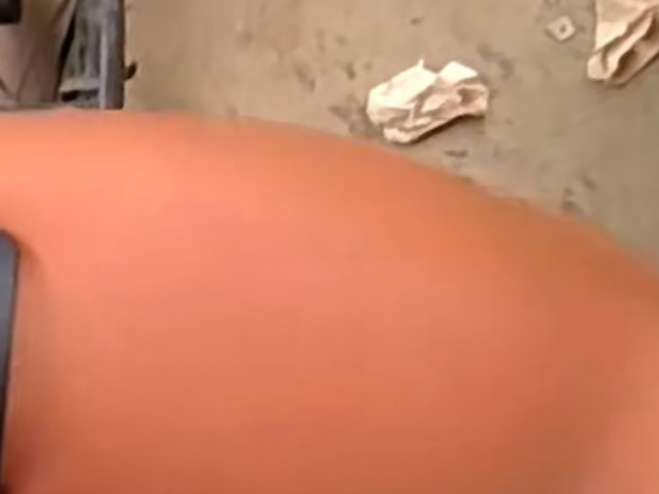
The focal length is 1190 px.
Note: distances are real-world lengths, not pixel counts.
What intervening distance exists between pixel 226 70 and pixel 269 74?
0.031 meters

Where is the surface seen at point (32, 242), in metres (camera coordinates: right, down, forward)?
(-0.041, -0.001, 0.166)

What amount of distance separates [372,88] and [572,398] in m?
0.690

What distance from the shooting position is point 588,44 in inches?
34.15

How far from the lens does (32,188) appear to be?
6.72 inches

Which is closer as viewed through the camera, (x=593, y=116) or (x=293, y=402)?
(x=293, y=402)

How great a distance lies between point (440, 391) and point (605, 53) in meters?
0.724

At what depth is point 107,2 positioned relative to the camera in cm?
81.8

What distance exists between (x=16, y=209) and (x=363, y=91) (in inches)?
27.70

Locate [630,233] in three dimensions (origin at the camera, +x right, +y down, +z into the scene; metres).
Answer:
(0.204, -0.009, 0.799)

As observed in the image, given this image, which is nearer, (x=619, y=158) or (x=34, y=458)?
(x=34, y=458)

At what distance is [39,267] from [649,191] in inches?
27.74

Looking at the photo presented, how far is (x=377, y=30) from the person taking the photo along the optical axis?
0.896 metres

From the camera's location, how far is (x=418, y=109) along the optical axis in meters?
0.838

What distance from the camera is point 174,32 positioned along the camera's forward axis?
2.920ft

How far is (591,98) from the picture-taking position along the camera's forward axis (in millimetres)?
868

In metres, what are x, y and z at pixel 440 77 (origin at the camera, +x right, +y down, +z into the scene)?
(0.079, -0.120, 0.843)

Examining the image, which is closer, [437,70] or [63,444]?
[63,444]

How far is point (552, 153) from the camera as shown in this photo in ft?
2.775

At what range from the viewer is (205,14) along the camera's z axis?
899 mm

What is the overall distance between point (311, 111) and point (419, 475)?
69.1cm
